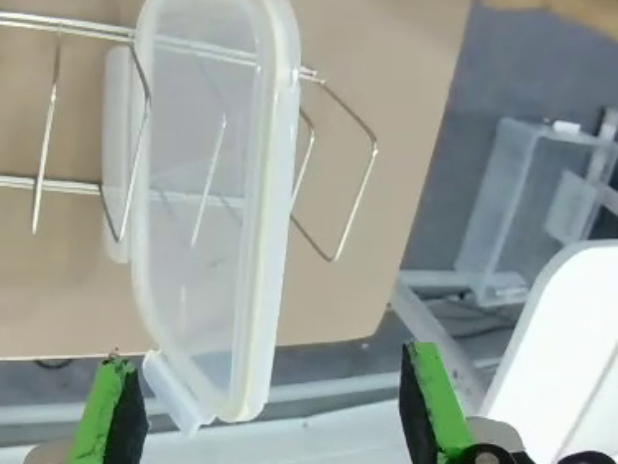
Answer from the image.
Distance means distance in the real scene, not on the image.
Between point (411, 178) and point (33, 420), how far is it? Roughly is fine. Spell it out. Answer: One thousand two hundred thirteen millimetres
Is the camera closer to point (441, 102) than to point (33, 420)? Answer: Yep
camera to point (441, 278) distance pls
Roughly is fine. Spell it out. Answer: One thousand four hundred forty-one millimetres
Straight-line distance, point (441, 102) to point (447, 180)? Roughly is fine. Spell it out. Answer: Nine hundred eighty-eight millimetres
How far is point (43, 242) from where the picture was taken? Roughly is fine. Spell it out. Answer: Three hundred twenty-four millimetres
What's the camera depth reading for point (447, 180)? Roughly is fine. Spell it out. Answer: One thousand three hundred twenty-six millimetres
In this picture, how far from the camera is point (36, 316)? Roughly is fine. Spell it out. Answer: Three hundred forty-one millimetres
